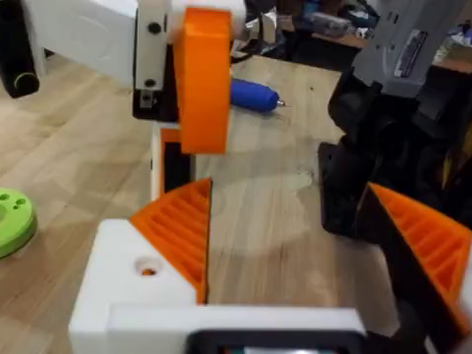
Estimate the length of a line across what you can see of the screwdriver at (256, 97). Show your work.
Real size ≈ 4.5 cm
Edge pixels: (253, 110), (260, 85)
Size in pixels = √((260 - 253)² + (110 - 85)²) = 26 px
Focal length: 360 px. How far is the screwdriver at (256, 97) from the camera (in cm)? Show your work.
Distance from the camera = focal length · real size / size in pixels = 360 · 4.5 / 26 = 62.3 cm
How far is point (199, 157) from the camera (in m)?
0.51
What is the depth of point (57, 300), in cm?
30.9
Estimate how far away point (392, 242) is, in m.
0.14
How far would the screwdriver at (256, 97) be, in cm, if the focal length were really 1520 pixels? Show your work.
Distance from the camera = focal length · real size / size in pixels = 1520 · 4.5 / 26 = 263.1 cm
